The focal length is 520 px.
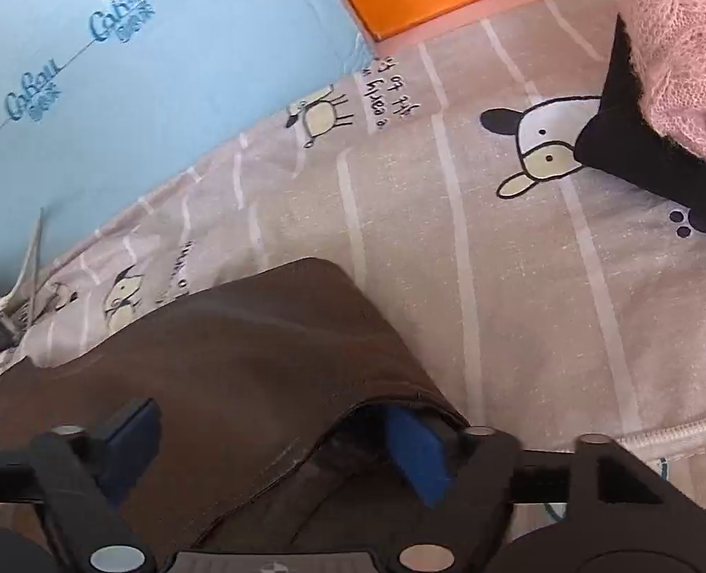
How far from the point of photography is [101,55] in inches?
12.61

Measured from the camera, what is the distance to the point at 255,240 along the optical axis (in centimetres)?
26.7

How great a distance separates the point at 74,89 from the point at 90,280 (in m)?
0.15

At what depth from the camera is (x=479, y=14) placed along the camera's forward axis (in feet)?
1.27

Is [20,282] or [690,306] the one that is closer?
[690,306]

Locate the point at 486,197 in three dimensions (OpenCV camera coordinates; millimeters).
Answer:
(65, -42, 244)

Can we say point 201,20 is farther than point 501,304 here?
Yes

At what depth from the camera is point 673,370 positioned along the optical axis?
15.9 centimetres

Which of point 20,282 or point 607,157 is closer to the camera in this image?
point 607,157

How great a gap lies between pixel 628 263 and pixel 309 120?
0.25 metres

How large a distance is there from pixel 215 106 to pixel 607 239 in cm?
29.3

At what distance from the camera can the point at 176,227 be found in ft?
1.05

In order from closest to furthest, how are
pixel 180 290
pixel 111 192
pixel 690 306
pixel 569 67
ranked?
1. pixel 690 306
2. pixel 180 290
3. pixel 569 67
4. pixel 111 192

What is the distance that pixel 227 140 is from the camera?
0.38 meters

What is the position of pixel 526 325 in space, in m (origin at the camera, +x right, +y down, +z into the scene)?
(0.067, 0.015, 0.194)

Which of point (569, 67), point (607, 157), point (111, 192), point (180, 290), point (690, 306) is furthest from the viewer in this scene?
point (111, 192)

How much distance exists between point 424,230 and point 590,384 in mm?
109

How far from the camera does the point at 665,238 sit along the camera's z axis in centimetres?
19.2

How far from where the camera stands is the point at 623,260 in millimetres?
197

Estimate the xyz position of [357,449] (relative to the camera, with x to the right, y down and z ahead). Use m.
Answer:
(0.002, 0.045, 0.141)

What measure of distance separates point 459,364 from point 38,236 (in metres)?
0.35

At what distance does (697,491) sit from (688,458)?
1.2 cm

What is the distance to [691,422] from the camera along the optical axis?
0.14 m
